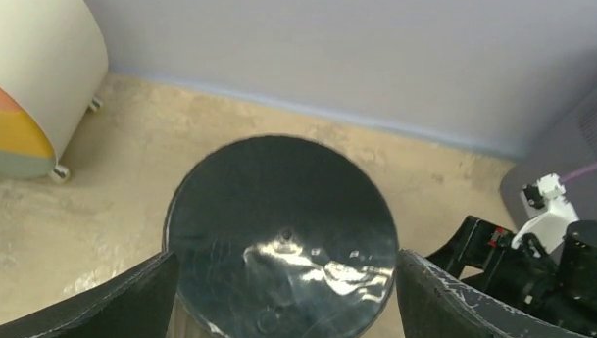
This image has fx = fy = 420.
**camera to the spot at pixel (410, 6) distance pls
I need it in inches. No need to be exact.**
22

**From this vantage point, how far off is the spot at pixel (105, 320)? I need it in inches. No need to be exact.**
3

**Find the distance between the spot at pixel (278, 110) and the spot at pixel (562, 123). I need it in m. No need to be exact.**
0.44

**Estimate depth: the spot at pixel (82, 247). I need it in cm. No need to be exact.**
55

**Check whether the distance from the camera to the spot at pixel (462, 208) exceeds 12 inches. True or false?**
True.

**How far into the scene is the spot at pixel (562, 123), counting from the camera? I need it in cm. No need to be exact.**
61

